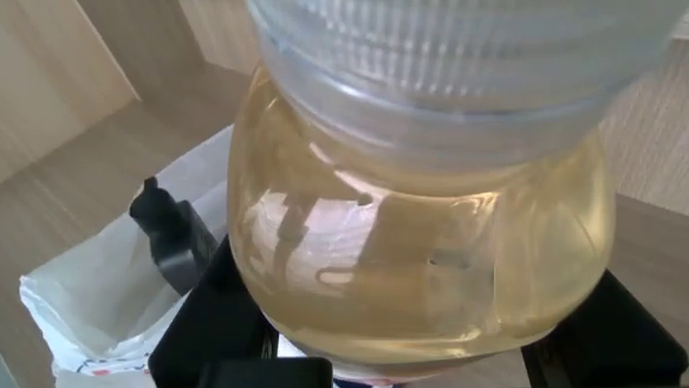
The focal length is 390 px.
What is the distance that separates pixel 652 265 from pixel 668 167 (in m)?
0.091

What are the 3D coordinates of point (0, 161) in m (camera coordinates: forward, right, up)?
(0.563, -0.504, 0.048)

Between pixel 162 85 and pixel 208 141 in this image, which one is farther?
pixel 162 85

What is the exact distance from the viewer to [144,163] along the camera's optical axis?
551 millimetres

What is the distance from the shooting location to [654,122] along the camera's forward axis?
1.046 feet

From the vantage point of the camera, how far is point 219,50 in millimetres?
667

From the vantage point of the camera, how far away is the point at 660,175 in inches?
13.52

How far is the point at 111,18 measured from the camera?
582 millimetres

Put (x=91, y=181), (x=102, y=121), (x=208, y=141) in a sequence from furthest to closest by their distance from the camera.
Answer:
(x=102, y=121)
(x=91, y=181)
(x=208, y=141)

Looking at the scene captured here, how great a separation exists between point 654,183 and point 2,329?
653mm

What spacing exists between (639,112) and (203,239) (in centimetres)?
38.9

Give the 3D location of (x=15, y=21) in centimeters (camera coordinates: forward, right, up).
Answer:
(51.9, -44.4, 23.3)

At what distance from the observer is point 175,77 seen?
0.693m

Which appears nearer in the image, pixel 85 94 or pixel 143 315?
pixel 143 315

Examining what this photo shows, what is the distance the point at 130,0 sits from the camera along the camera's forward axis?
59.1cm

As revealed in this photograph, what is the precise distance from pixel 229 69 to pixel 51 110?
0.918ft

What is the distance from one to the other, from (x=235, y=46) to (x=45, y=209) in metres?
0.363

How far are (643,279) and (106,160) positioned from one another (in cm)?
67.6

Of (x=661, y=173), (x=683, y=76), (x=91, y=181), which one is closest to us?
(x=683, y=76)

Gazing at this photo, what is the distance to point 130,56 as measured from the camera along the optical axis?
623 mm

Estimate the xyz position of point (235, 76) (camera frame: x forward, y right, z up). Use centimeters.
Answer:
(68.8, -19.5, 21.1)

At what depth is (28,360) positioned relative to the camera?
14.18 inches

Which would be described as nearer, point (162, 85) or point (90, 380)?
point (90, 380)
